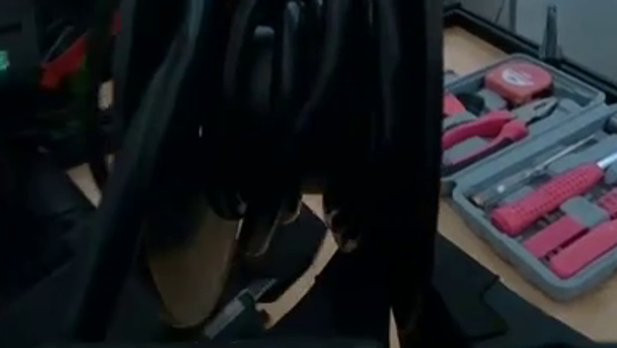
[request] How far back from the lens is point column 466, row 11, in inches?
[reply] 26.4 inches
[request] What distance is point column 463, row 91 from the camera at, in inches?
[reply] 21.2 inches
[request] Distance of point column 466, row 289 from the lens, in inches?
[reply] 2.8 inches
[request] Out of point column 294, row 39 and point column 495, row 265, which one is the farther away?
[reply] point column 495, row 265
